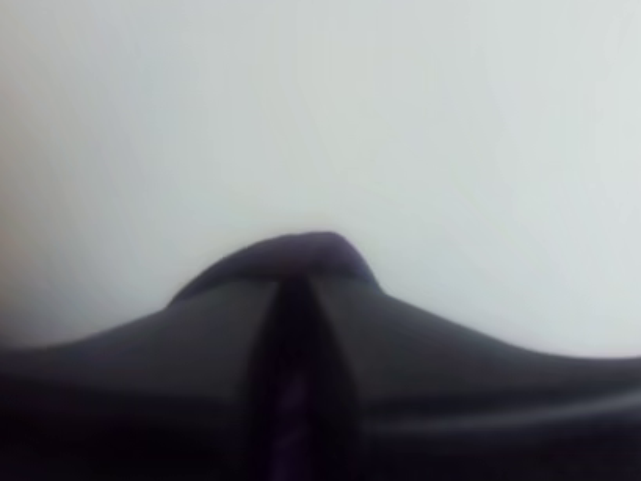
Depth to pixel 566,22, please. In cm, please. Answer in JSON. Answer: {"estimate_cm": 47.6}
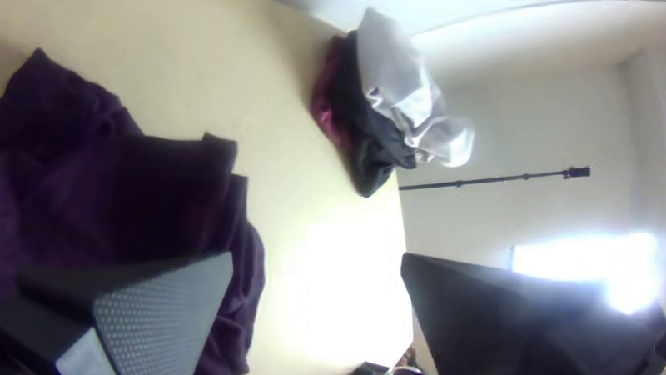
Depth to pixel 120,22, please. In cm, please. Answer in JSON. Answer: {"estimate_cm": 19.6}
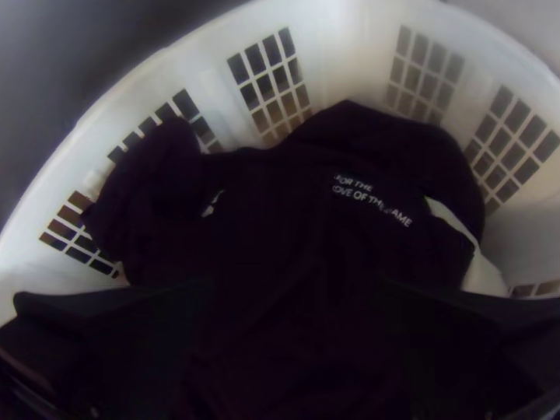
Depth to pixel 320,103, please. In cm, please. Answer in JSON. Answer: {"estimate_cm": 34.9}
